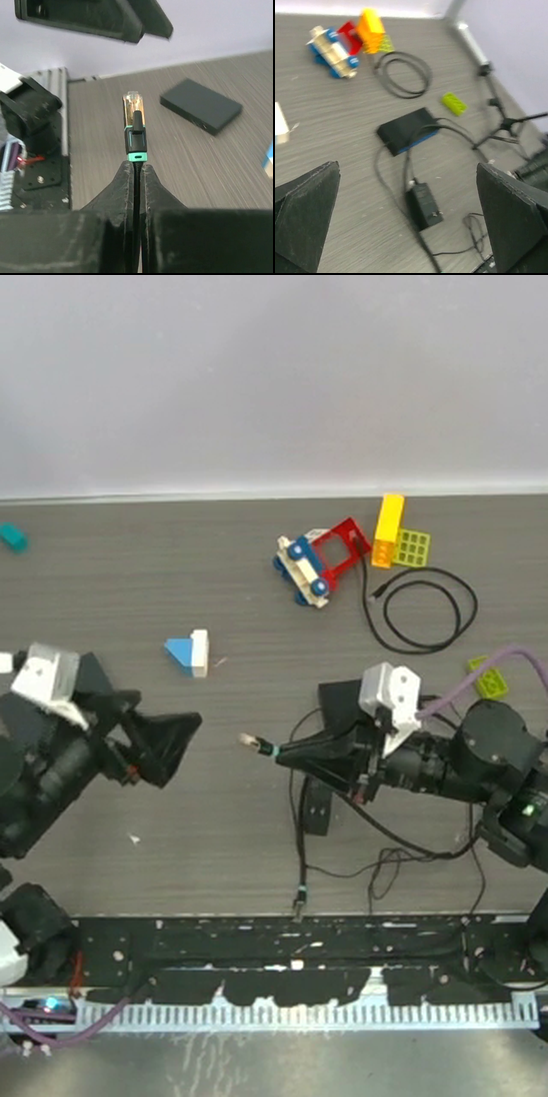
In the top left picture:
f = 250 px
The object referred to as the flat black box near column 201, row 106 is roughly sixteen centimetres long.
